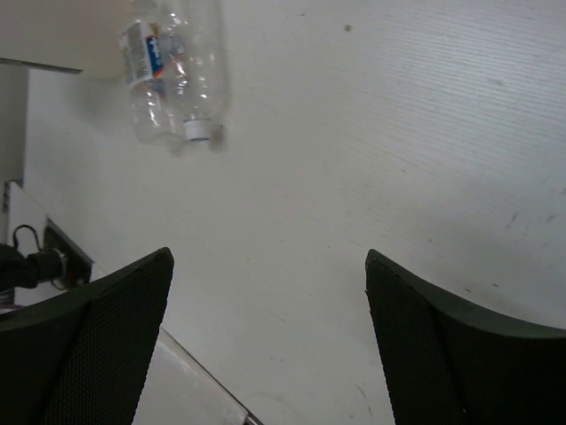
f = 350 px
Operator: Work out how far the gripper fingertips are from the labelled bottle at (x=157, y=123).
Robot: 34.3cm
